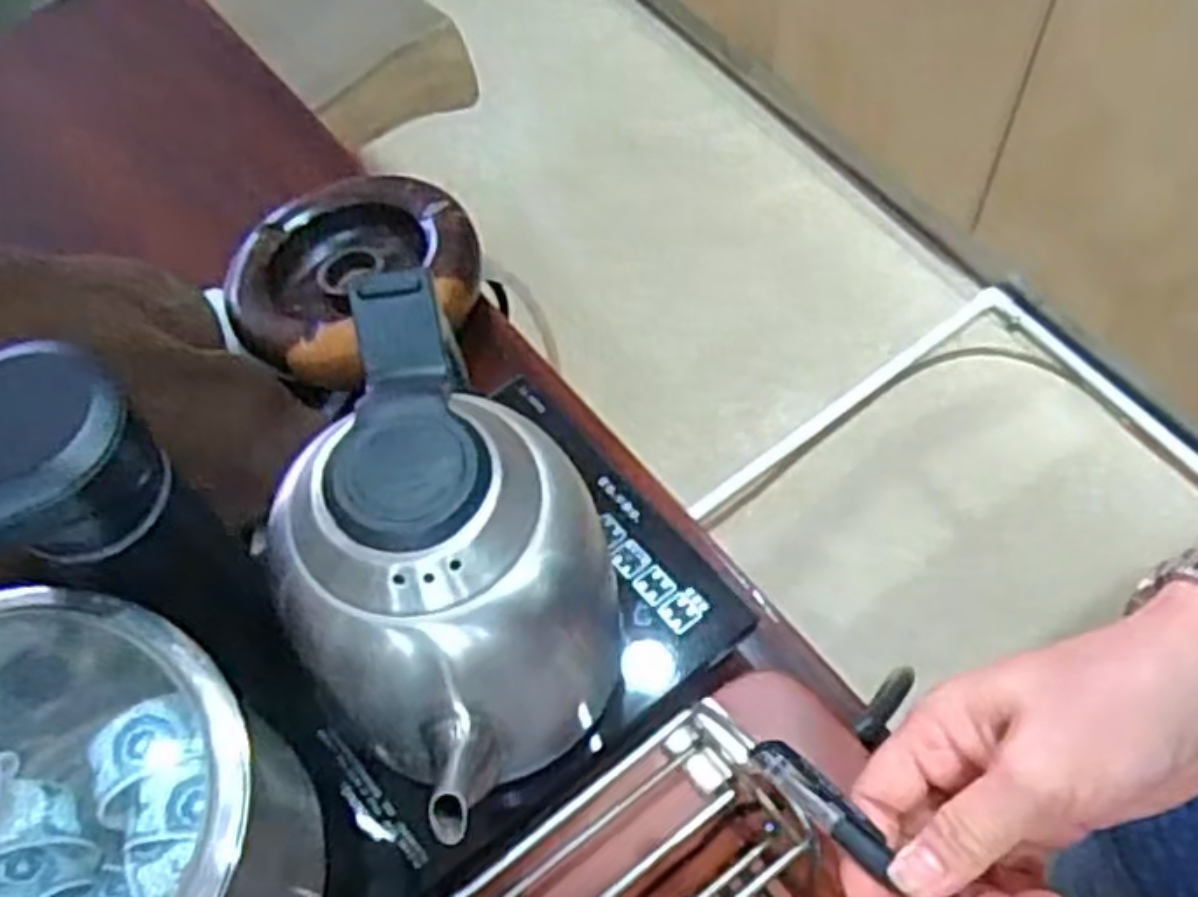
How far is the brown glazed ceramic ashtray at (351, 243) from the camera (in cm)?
64.9
